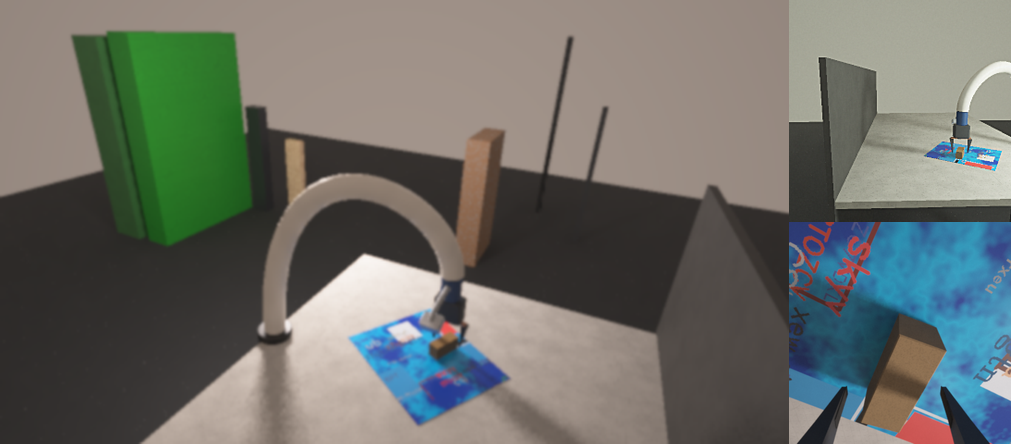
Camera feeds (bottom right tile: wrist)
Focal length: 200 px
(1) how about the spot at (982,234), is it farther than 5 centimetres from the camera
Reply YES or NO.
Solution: YES.
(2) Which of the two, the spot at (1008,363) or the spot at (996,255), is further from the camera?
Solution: The spot at (1008,363).
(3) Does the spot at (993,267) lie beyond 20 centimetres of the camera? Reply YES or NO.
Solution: NO.
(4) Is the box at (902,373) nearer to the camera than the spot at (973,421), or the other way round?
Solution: The box at (902,373).
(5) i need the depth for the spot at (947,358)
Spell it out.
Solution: Seventeen centimetres.
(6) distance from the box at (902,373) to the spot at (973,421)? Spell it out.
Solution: Twelve centimetres.
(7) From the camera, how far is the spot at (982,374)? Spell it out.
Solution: Seventeen centimetres.
